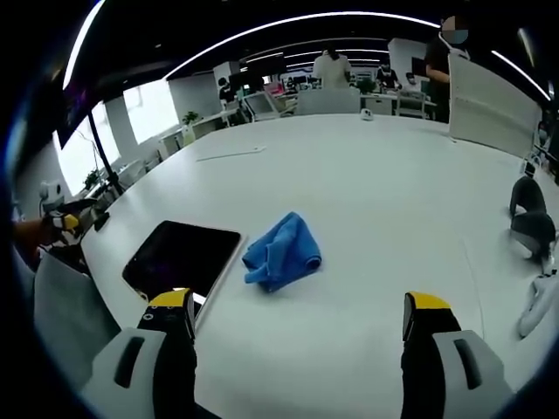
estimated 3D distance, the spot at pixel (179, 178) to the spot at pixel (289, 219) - 0.50 meters
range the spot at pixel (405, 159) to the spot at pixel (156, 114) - 5.47 meters
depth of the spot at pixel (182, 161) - 0.72 meters
